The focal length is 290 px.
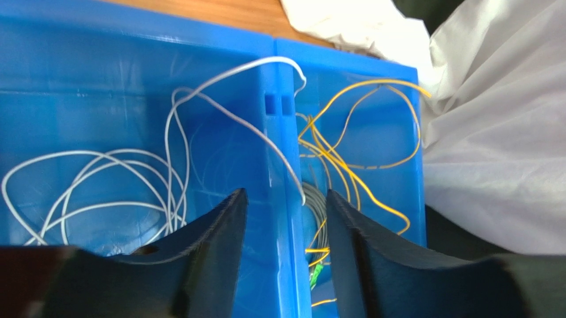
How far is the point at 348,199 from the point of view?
0.323 m

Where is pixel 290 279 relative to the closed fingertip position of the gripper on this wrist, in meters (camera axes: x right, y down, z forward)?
(0.003, 0.046, 0.009)

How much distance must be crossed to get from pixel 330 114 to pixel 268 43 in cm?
18.1

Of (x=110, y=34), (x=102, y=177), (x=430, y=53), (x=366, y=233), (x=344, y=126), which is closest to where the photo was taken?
(x=366, y=233)

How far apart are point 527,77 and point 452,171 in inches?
4.17

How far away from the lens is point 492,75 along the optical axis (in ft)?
1.004

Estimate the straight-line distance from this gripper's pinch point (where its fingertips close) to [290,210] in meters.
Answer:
0.013

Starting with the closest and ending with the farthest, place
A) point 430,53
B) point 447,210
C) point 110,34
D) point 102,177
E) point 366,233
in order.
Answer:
point 366,233 → point 110,34 → point 102,177 → point 447,210 → point 430,53

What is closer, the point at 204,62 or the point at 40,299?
the point at 40,299

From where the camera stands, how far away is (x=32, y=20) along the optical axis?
9.5 centimetres

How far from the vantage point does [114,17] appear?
0.107 metres

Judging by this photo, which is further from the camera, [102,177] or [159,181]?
[159,181]

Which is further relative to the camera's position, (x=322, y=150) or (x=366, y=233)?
(x=322, y=150)

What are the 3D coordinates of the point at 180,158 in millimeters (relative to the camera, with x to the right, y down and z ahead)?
(-84, -2, 226)

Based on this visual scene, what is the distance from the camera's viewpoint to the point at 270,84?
154 mm

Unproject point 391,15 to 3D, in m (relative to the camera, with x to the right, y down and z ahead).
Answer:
(0.113, -0.159, 0.309)

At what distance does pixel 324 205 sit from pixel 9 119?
0.265 meters

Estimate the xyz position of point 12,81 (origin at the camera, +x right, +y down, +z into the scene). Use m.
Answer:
(-0.149, -0.043, 0.154)

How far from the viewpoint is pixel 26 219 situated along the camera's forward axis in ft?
0.553

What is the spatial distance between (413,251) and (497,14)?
0.351 meters

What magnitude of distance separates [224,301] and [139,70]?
132 mm

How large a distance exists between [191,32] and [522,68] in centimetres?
31.6

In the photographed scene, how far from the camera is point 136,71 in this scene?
16.1 cm

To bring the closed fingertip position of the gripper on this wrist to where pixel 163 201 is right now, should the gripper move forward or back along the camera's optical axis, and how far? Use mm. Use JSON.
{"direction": "forward", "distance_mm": 70}

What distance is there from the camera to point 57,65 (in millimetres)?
138

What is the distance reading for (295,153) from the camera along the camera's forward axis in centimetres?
16.0

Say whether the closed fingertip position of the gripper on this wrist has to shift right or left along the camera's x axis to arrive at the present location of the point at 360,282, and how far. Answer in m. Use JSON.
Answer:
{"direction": "right", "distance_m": 0.021}
